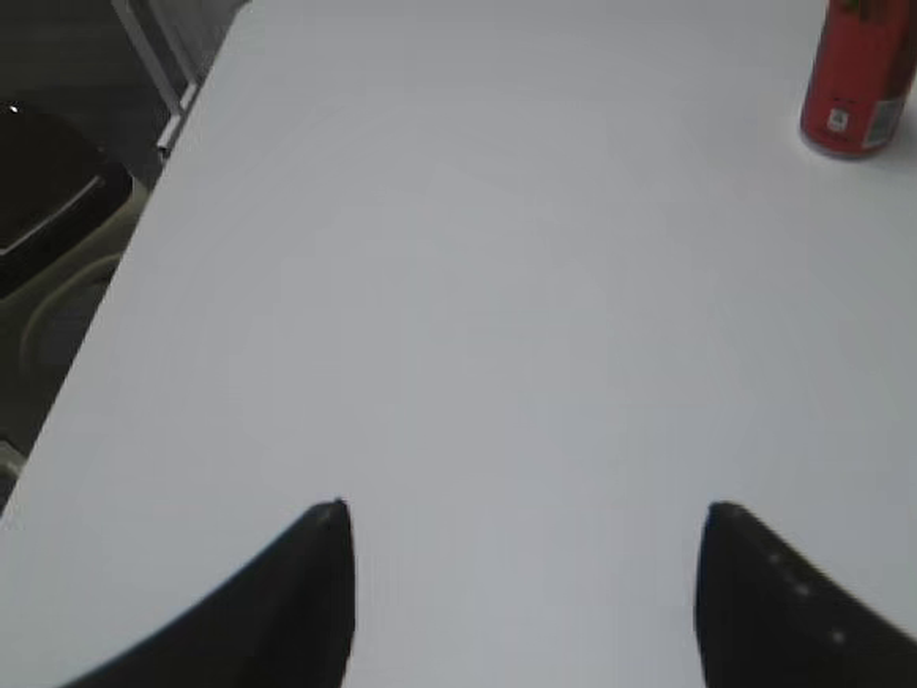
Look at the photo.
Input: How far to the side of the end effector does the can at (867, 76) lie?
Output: 0.191 m right
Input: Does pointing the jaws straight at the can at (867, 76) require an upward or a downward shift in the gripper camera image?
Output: up
